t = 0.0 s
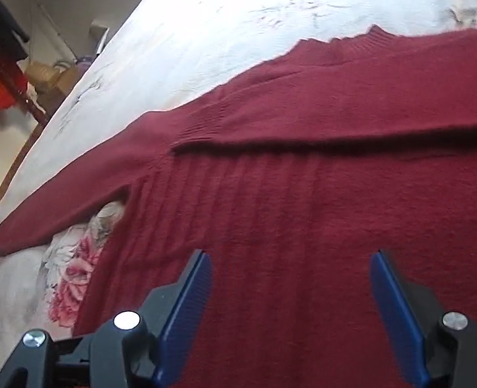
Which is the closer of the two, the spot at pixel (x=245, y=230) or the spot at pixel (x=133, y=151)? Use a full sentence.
Depth-wise, of the spot at pixel (x=245, y=230) and the spot at pixel (x=133, y=151), the nearer is the spot at pixel (x=245, y=230).
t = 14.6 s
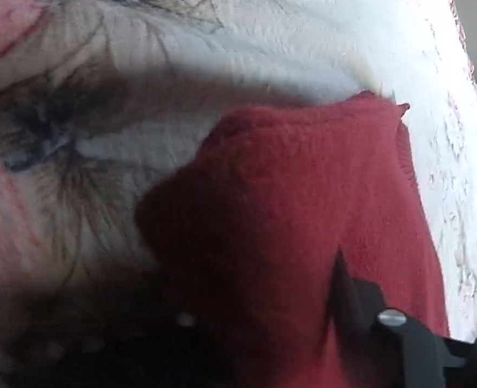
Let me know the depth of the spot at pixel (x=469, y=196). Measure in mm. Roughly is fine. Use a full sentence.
The estimated depth of the spot at pixel (x=469, y=196) from the camera is 582mm.
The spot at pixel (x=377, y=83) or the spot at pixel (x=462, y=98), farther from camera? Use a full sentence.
Out of the spot at pixel (x=377, y=83) and the spot at pixel (x=462, y=98), the one further from the camera is the spot at pixel (x=462, y=98).
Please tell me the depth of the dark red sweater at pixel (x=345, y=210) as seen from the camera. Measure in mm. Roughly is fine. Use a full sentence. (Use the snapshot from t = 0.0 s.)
The estimated depth of the dark red sweater at pixel (x=345, y=210) from the camera is 250mm.
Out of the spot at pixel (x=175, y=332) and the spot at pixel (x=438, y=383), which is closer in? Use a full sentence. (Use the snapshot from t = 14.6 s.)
Comparing the spot at pixel (x=175, y=332) and the spot at pixel (x=438, y=383), the smaller distance from the camera belongs to the spot at pixel (x=438, y=383).
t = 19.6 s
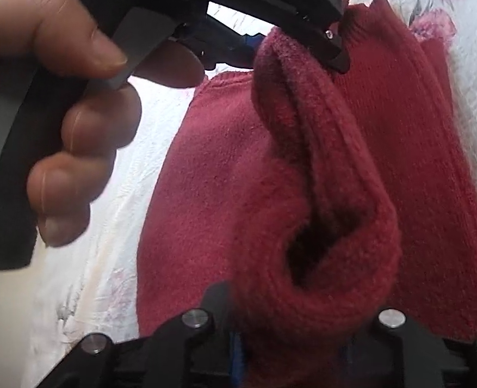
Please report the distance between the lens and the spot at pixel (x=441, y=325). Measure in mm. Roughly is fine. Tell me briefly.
The spot at pixel (x=441, y=325) is at a depth of 108mm.
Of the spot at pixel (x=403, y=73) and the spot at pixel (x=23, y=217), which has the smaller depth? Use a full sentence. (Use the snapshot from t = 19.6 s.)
Comparing how far the spot at pixel (x=403, y=73) and the spot at pixel (x=23, y=217) are from the camera, the nearer is the spot at pixel (x=23, y=217).
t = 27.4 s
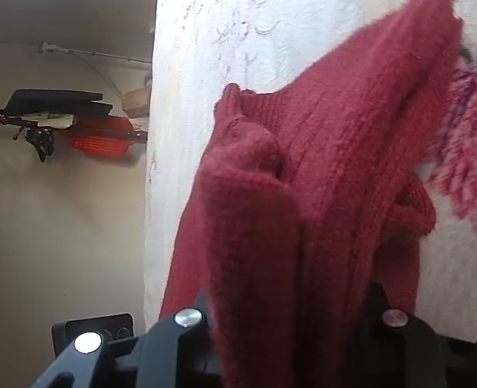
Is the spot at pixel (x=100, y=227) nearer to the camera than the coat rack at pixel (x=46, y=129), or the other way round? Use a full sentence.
In the comparison between the coat rack at pixel (x=46, y=129) and the spot at pixel (x=100, y=227), the closer to the camera is the coat rack at pixel (x=46, y=129).
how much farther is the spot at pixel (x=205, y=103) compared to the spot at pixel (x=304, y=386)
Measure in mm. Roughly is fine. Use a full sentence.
The distance from the camera to the spot at pixel (x=205, y=103) exceeds that to the spot at pixel (x=304, y=386) by 504mm.
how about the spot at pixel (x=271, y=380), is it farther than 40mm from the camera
yes
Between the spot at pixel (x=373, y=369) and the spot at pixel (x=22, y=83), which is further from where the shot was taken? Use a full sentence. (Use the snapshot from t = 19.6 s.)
As for the spot at pixel (x=22, y=83) and the spot at pixel (x=373, y=369), the farther away is the spot at pixel (x=22, y=83).
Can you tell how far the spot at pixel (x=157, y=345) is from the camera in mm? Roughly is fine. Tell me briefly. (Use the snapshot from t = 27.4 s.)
The spot at pixel (x=157, y=345) sits 75mm from the camera.
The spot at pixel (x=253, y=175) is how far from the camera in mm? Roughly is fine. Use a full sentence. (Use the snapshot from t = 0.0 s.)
Measured from the camera, the spot at pixel (x=253, y=175) is 317mm away.
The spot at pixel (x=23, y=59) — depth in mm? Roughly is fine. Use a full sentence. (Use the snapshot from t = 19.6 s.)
Seen from the camera, the spot at pixel (x=23, y=59) lies at a depth of 90mm.
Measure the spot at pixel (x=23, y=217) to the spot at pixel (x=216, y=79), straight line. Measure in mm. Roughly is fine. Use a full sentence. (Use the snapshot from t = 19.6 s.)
The segment joining the spot at pixel (x=23, y=217) and the spot at pixel (x=216, y=79) has a length of 277mm.
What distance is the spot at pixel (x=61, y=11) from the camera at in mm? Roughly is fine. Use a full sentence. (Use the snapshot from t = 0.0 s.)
In camera coordinates, the spot at pixel (x=61, y=11) has a depth of 2078mm.
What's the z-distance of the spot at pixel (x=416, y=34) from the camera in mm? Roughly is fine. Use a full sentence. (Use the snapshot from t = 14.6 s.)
Looking through the camera, the spot at pixel (x=416, y=34) is about 435mm away.
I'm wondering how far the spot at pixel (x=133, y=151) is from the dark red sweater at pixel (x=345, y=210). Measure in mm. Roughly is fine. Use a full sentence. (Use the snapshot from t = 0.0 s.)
The dark red sweater at pixel (x=345, y=210) and the spot at pixel (x=133, y=151) are 314mm apart.
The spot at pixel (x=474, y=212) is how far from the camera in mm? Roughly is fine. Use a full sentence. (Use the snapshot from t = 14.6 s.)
Along the camera's viewing axis, the spot at pixel (x=474, y=212) is 609mm out.
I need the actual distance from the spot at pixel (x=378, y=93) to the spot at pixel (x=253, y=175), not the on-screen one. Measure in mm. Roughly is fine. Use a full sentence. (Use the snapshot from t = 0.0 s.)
The actual distance between the spot at pixel (x=378, y=93) and the spot at pixel (x=253, y=175) is close to 148mm.
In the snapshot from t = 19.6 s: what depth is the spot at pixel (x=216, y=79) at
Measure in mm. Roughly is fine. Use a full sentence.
Looking through the camera, the spot at pixel (x=216, y=79) is about 340mm away.
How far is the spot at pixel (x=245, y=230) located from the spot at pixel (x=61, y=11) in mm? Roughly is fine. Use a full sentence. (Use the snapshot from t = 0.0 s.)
The vector from the spot at pixel (x=245, y=230) to the spot at pixel (x=61, y=11) has a length of 2698mm.
